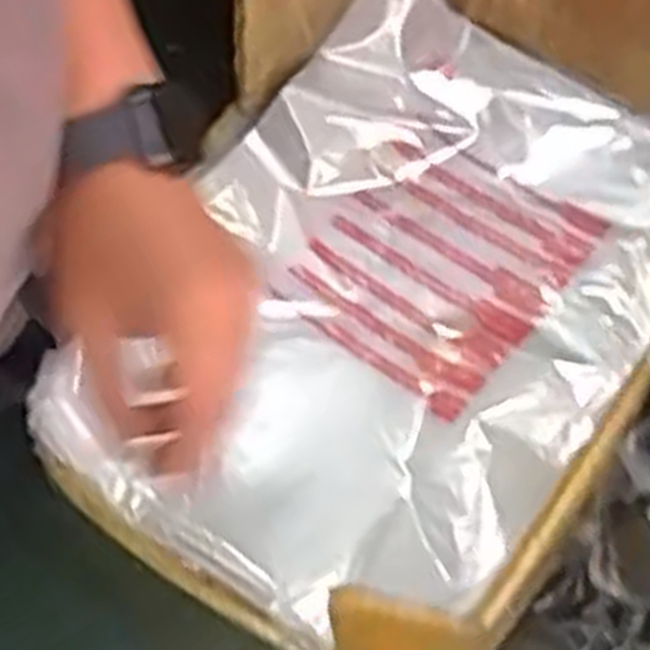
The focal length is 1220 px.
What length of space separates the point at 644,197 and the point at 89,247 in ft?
1.309

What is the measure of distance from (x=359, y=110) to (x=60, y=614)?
37.8 cm

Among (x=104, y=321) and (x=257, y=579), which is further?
(x=257, y=579)

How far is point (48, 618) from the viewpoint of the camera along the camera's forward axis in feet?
2.468

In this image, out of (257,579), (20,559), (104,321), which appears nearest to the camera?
(104,321)

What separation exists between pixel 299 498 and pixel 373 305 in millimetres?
140

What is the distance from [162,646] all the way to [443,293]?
28.3 cm

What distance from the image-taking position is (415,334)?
773 millimetres

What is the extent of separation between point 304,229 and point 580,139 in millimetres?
188

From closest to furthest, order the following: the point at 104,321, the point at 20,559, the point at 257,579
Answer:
the point at 104,321 → the point at 257,579 → the point at 20,559

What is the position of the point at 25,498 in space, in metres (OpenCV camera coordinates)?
(-0.191, 0.110, 0.774)

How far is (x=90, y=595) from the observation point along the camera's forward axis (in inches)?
29.80

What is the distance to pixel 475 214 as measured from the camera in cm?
80.4

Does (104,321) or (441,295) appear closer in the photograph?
(104,321)

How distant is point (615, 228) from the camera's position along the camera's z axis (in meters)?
0.780

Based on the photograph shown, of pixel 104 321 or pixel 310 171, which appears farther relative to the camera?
pixel 310 171

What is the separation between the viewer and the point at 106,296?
0.515m

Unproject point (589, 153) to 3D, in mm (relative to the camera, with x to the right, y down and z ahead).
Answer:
(171, -111, 800)

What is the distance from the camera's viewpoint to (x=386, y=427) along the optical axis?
73.7 centimetres

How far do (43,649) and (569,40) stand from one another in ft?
1.666

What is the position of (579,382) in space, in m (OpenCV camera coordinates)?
(0.151, 0.034, 0.726)

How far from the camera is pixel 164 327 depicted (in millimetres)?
513

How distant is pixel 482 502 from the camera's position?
0.713 m
